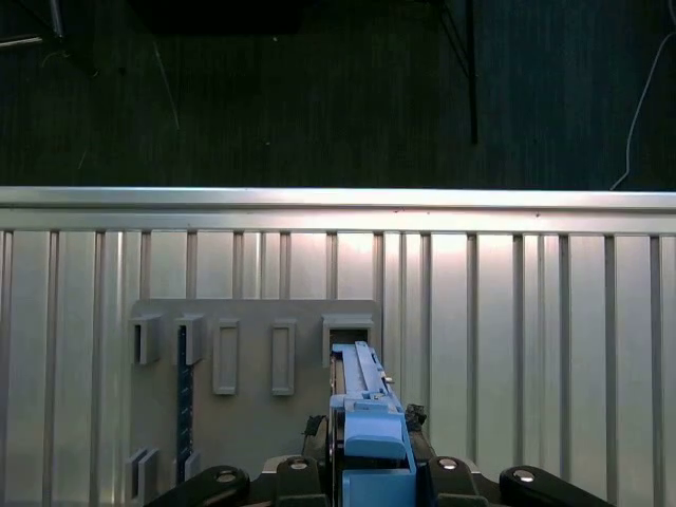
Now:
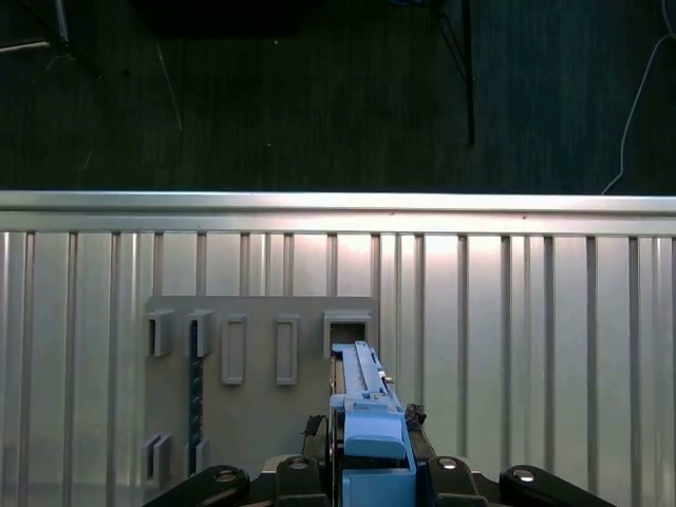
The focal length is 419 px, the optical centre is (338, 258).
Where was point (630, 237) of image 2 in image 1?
[651, 235]
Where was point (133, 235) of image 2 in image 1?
[119, 233]
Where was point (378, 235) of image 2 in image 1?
[381, 233]
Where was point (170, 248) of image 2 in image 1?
[158, 248]
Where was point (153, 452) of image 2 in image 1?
[138, 469]
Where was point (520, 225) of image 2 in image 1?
[533, 223]
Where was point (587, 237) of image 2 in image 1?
[606, 236]
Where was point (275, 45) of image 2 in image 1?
[274, 43]
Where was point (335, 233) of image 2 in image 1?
[335, 232]
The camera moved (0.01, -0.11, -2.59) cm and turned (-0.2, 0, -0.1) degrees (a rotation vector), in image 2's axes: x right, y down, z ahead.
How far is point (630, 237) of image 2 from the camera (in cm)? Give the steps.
Same point in image 1: (651, 235)
Lens distortion: small
With the camera's turn undone = (651, 235) rotated by (0.2, 0, 0.1) degrees = (651, 234)
Parallax in x = 651 - 630 = 21 px
Pixels from centre = 651 - 338 = 313 px
Depth = (focal length · move right - pixels from centre · move ahead) / parallax = (419 · 0.01 - 313 · (-2.59)) / 21 = (4.19 - (-810.67)) / 21 = 814.86 / 21 = 38.8 cm
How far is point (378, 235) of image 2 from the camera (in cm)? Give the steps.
Same point in image 1: (381, 233)
Lens distortion: small
With the camera's turn undone = (381, 233) rotated by (0.2, 0, 0.1) degrees = (381, 232)
Parallax in x = 381 - 378 = 3 px, too small to triangulate
Depth by eye ≈ 38.3 cm
